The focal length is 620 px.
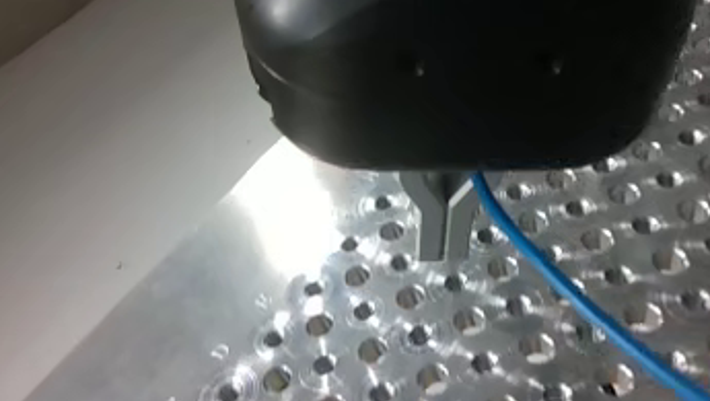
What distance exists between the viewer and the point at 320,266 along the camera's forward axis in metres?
0.203

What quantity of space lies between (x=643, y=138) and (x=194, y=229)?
159 mm

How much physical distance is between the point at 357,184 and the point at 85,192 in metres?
0.123

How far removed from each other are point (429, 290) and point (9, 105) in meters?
0.278

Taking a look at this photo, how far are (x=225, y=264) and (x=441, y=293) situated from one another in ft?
0.255

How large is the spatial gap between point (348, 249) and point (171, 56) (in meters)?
0.185

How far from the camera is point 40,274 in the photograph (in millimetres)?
243

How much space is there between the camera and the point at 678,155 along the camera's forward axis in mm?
190

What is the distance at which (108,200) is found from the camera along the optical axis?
262mm

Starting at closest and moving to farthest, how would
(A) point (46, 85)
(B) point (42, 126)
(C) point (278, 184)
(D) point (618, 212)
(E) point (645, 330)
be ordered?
(E) point (645, 330) < (D) point (618, 212) < (C) point (278, 184) < (B) point (42, 126) < (A) point (46, 85)

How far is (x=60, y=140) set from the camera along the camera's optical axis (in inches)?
12.14

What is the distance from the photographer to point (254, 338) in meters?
0.190

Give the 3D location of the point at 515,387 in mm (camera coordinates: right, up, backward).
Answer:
(41, -48, -155)

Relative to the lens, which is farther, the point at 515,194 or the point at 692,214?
the point at 515,194

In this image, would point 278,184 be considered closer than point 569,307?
No

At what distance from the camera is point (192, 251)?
0.225m

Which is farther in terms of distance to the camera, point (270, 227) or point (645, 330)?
point (270, 227)

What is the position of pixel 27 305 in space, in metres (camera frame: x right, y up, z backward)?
(-0.118, -0.038, -0.233)

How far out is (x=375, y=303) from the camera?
186 mm

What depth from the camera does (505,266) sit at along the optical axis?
182mm

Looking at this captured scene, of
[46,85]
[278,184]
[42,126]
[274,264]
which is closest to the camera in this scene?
[274,264]

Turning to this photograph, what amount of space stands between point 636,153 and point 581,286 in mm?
54

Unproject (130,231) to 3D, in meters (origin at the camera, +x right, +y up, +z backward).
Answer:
(-0.085, -0.012, -0.244)
